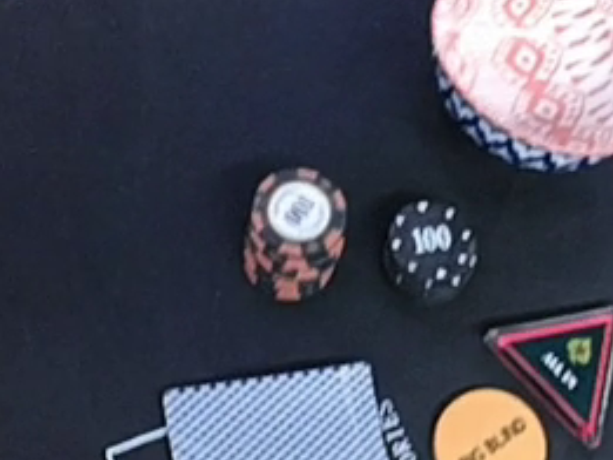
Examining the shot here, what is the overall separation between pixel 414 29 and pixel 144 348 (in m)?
0.22

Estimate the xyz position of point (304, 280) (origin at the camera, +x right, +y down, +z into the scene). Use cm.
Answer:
(-0.1, 2.1, 32.8)

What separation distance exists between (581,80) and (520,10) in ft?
0.16

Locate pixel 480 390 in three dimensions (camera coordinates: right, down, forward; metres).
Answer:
(0.072, 0.068, 0.326)

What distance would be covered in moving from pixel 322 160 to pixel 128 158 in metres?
0.09

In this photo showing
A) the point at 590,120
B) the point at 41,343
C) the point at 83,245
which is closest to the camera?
the point at 41,343

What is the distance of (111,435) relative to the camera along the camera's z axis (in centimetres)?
30.3

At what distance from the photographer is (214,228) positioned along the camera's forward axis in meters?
0.35

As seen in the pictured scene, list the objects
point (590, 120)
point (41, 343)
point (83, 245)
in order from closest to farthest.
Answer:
point (41, 343), point (83, 245), point (590, 120)

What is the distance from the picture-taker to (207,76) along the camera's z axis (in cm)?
38.4

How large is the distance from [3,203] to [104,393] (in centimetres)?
9.9

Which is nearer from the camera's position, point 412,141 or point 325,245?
point 325,245

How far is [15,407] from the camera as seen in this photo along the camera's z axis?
0.994 ft

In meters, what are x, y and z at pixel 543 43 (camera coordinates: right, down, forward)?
(0.122, -0.099, 0.399)

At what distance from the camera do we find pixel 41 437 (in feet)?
0.98

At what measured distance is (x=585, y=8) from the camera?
1.249 feet

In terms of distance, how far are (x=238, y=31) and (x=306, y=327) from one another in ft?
0.52

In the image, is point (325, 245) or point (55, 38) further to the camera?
point (55, 38)

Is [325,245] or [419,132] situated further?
[419,132]

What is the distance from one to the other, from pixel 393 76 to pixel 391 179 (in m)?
0.06

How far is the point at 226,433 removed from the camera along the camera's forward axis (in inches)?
12.11

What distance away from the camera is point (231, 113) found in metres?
0.38

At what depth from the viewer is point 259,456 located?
12.07 inches
